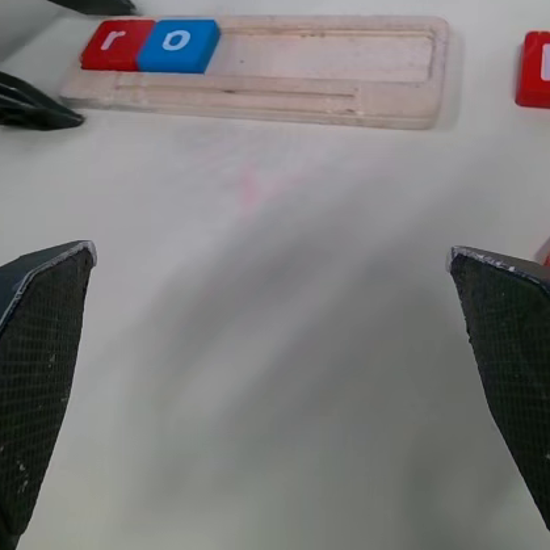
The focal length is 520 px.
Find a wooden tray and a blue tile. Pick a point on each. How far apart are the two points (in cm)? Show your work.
Wooden tray: at (318, 70), depth ≈ 21.5 cm
Blue tile: at (180, 45), depth ≈ 23.5 cm
Difference in the image plane ≈ 6.2 cm
Depth difference = 23.5 − 21.5 = 2.0 cm
Distance = √(difference in the image plane² + depth difference²) = √(6.2² + 2.0²) = 6.5 cm
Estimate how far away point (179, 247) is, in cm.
18.0
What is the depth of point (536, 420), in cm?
7.4
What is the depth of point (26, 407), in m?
0.070
